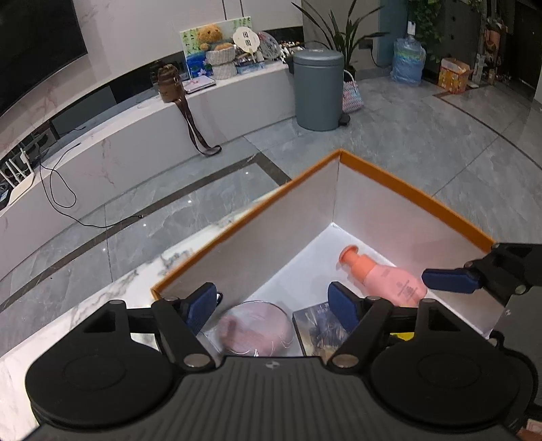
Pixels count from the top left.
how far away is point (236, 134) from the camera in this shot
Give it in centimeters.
122.7 cm.
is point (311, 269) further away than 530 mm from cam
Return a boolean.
False
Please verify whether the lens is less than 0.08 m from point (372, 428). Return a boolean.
True
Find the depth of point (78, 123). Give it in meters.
0.969 m.
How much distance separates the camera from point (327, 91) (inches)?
41.3 in.
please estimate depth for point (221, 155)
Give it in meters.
1.162 m.
